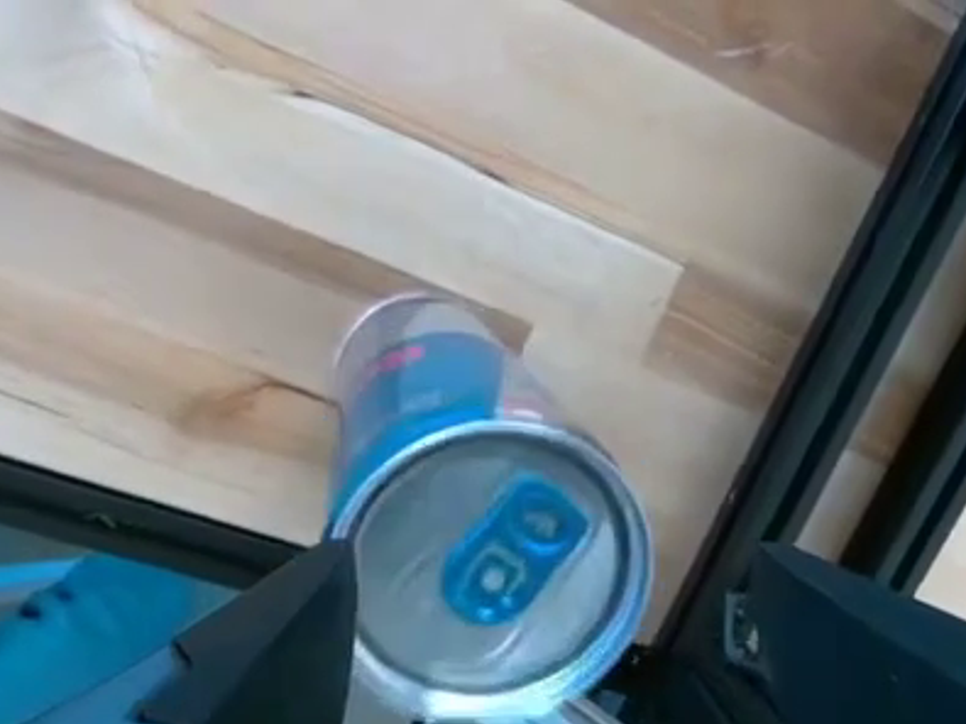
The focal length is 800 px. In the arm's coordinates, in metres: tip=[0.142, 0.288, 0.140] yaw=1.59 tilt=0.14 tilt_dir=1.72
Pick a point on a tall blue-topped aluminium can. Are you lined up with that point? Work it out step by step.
Tall blue-topped aluminium can: at (487, 512)
Going straight down, the gripper lands at: (546, 508)
Gap right in the image ~ -0.010 m
Gap up in the image ~ -0.001 m
Image right, in the arm's axes = (cos(yaw), sin(yaw)) = (cos(1.59), sin(1.59)) = (-0.019, 1.000)
Image up, in the arm's axes = (-sin(yaw), cos(yaw)) = (-1.000, -0.019)
Move = gap right * image right + gap up * image up = -0.010 * (-0.019, 1.000) + (-0.001) * (-1.000, -0.019) = (0.001, -0.010) m
New position = tip + move = (0.142, 0.288) + (0.001, -0.010) = (0.143, 0.278) m
Distance to move = sqrt(0.001**2 + (-0.010)**2) = 0.010 m
Lined up (within 0.02 m)? 0.010 < 0.02, so yes
